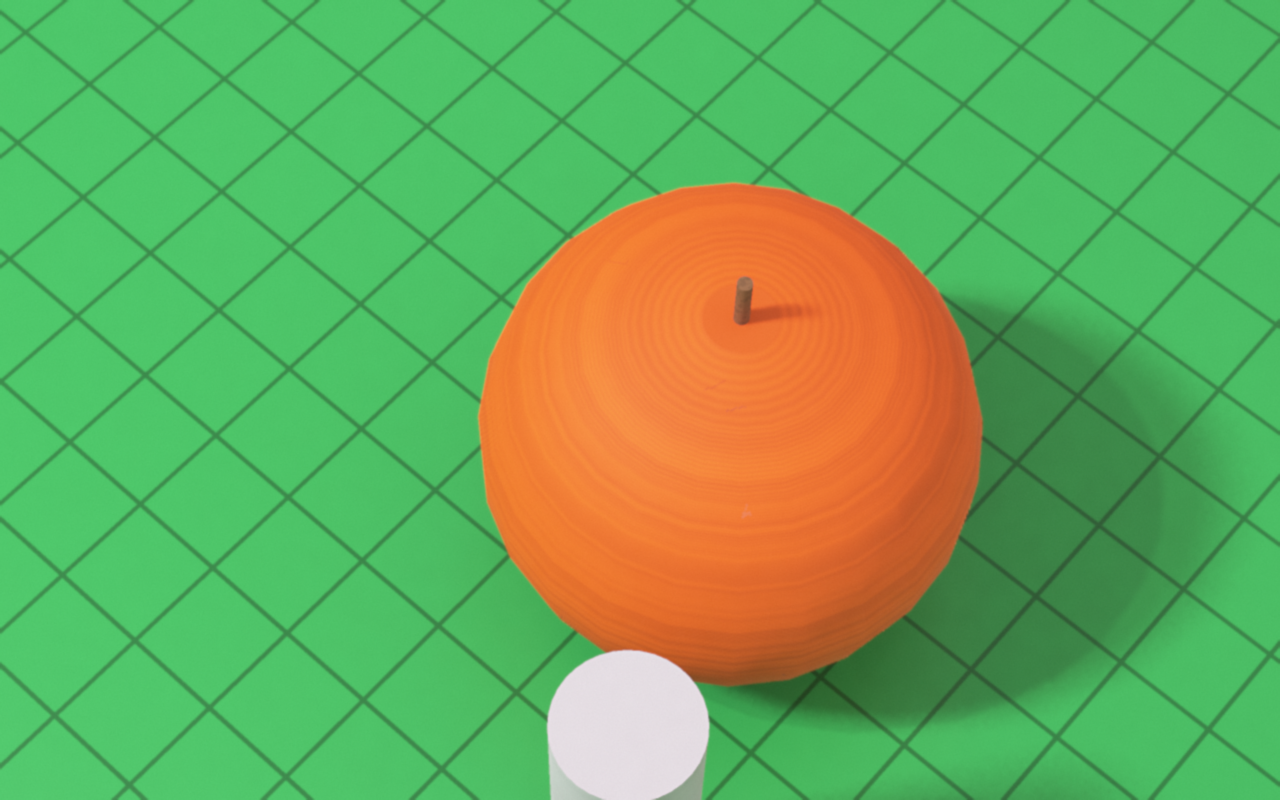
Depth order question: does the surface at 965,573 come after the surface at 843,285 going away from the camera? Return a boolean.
true
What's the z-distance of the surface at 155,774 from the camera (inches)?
16.3 inches
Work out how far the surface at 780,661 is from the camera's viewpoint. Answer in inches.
15.1 inches
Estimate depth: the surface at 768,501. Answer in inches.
14.3 inches
